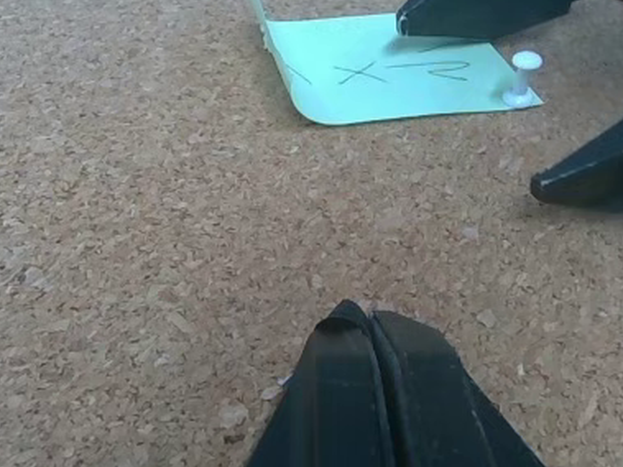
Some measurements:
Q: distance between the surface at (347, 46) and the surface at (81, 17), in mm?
70
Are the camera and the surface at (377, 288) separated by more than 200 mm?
No
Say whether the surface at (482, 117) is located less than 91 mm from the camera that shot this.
No
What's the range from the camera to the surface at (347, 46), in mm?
175
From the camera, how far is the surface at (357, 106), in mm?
156
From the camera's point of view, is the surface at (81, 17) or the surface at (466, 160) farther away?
surface at (81, 17)
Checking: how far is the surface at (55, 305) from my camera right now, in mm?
107
